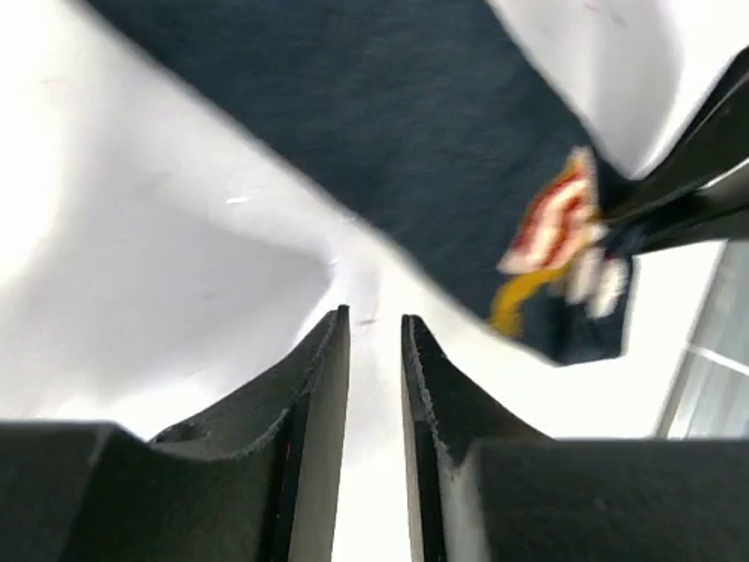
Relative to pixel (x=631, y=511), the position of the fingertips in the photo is higher.
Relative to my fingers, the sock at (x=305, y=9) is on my left.
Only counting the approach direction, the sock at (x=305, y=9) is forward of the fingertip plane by 2.7 in.
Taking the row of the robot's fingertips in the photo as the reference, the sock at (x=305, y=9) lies above it.
